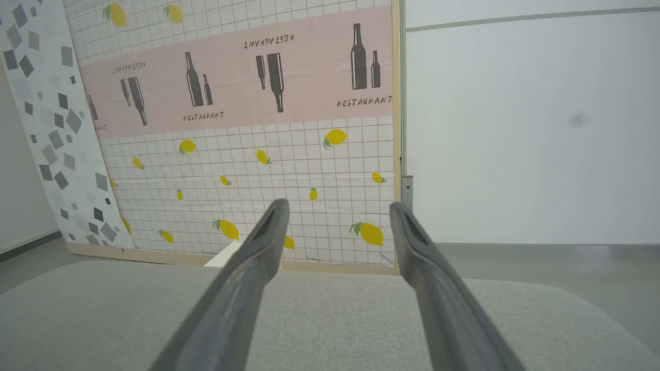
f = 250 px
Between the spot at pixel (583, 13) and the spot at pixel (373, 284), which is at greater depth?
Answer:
the spot at pixel (583, 13)
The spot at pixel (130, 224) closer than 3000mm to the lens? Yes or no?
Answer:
yes
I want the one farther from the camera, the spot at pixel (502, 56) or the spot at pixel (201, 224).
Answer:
the spot at pixel (201, 224)
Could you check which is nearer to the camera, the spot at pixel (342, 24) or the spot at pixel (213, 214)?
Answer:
the spot at pixel (342, 24)
